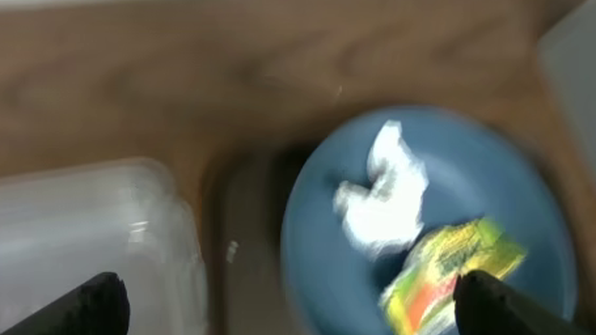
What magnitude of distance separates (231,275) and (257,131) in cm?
11.9

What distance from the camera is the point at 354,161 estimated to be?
0.34 m

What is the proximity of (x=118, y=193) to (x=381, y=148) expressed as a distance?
205 mm

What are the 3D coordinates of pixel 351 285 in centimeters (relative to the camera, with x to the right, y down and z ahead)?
(4.0, 8.8, 32.3)

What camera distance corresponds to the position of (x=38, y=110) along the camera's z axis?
33.7 cm

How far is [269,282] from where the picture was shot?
31.6 cm

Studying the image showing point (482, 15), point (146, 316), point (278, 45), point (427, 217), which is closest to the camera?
point (146, 316)

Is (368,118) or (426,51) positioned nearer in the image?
(368,118)

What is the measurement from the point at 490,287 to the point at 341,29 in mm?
363

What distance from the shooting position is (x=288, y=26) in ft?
1.32

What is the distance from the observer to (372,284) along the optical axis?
32.5cm

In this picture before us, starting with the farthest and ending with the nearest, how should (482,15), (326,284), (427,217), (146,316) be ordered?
(482,15), (427,217), (326,284), (146,316)

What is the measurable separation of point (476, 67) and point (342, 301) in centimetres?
26.3

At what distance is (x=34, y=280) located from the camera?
291mm

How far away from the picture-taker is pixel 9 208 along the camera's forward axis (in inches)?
12.02

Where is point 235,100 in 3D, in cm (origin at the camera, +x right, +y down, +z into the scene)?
(-5.5, -5.9, 36.7)

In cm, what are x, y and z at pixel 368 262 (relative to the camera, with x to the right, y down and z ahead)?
(5.4, 7.2, 33.1)

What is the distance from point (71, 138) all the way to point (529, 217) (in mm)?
360

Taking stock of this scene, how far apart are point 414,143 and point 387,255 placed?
0.09 m

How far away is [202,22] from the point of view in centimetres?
38.9

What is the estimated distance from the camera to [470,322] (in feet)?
0.30

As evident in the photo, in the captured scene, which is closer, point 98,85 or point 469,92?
point 98,85

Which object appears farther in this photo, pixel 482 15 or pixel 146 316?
pixel 482 15
